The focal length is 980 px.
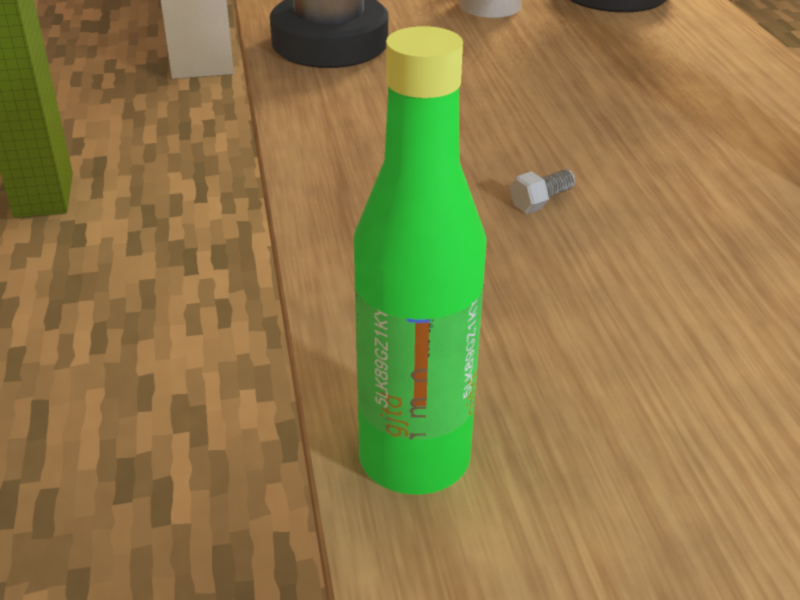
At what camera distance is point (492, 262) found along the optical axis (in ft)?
2.184

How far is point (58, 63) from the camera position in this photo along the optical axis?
239.1 cm

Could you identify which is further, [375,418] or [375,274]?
[375,418]

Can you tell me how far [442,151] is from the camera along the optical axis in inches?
15.73

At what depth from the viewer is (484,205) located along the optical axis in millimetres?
724

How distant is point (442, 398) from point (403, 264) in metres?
0.080

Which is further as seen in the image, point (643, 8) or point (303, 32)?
point (643, 8)

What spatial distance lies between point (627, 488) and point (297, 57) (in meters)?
0.560

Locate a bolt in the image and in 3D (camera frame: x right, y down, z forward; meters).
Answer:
[539, 189], at (0.100, -0.079, 0.703)

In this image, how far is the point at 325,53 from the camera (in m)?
0.900

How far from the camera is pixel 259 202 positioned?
6.197 feet

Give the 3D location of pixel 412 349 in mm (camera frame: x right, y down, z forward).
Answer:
(6, 22, 442)

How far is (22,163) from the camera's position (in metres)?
1.771

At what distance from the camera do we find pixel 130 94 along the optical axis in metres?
2.258

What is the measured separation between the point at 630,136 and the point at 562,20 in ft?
0.829

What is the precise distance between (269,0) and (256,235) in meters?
0.786

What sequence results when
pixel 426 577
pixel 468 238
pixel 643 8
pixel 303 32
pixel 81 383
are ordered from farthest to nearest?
pixel 81 383 > pixel 643 8 > pixel 303 32 > pixel 426 577 > pixel 468 238

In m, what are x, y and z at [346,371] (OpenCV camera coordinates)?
(-0.032, 0.042, 0.576)
